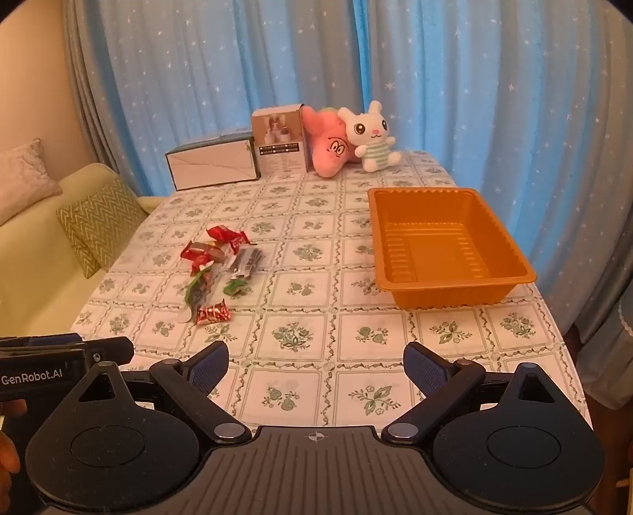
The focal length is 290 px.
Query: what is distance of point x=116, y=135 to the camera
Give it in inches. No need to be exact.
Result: 48 inches.
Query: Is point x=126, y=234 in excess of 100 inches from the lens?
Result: No.
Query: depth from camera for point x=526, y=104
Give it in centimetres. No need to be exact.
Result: 64 centimetres.
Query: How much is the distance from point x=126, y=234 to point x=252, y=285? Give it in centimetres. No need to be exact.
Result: 113 centimetres.
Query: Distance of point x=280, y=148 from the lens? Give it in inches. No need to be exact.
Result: 30 inches.
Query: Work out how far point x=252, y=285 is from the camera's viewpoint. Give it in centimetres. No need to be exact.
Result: 46 centimetres.
